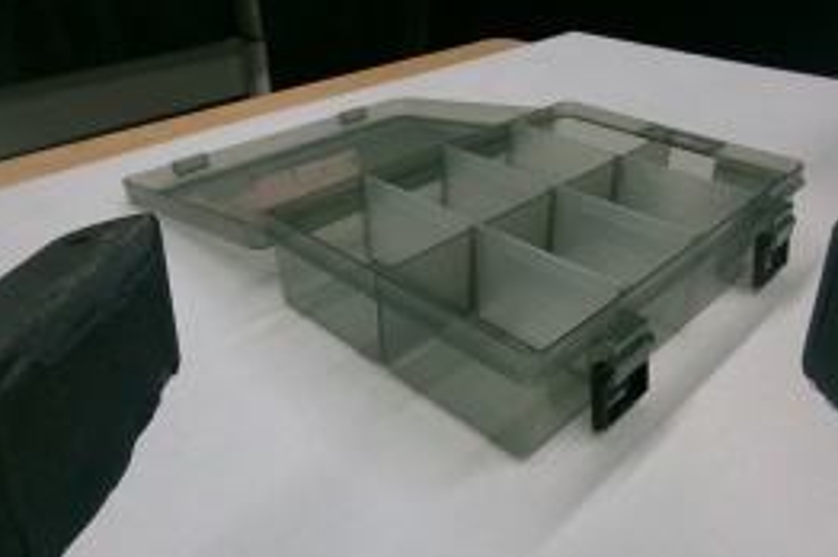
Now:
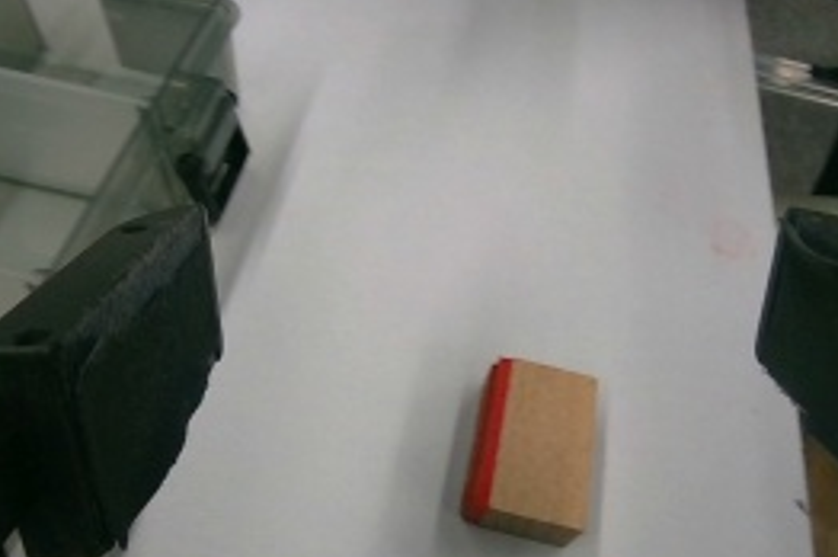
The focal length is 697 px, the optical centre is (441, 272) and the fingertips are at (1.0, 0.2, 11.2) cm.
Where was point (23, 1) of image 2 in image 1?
[666, 164]
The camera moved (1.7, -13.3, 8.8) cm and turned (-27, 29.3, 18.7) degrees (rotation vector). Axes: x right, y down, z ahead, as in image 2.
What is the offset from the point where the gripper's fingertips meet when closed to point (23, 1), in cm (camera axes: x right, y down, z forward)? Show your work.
In image 1: (666, 164)
Lens distortion: small
Without the rotation = (666, 164) rotated by (27, -29.3, -18.7) degrees = (187, -248)
Shift in y = -248 − 1 = -249 px
Pixels from centre = -248 − 272 = -520 px
Depth = (focal length × move down − pixels from centre × move ahead) ÷ shift = (697 × (-13.3) − (-520) × 8.8) ÷ (-249) = (-9270.1 − (-4576)) ÷ (-249) = -4694.1 ÷ (-249) = 18.9 cm
Right of the camera ≈ -11.5 cm
Down from the camera ≈ -7.4 cm
From the fingertips = (right, down, depth) − fingertips = (-11.5, -7.4, 18.9) − (1.0, 0.2, 11.2) = (-12.5, -7.6, 7.7) cm
Between the fingers? no
